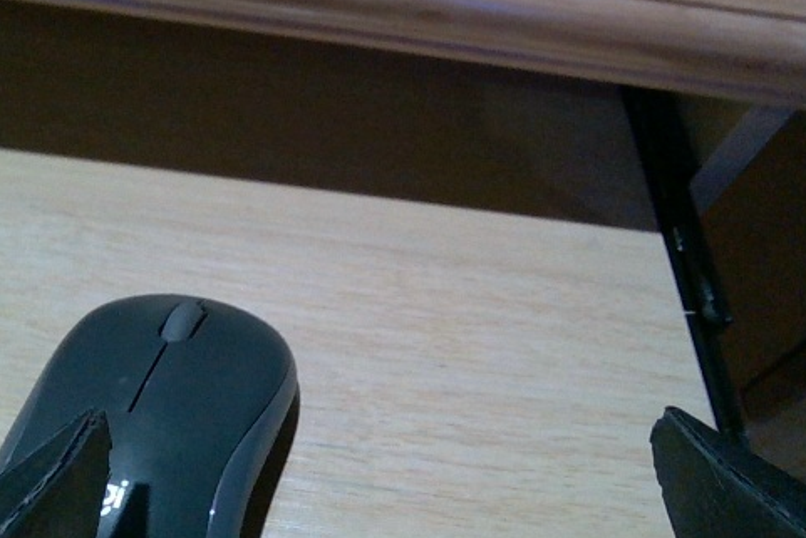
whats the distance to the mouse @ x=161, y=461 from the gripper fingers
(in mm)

Around 50 mm

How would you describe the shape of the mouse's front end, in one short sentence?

It is smoothly rounded, with curved corners.

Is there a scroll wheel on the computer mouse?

Yes, there is.

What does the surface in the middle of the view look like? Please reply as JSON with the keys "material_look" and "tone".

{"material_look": "wood grain", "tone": "light"}

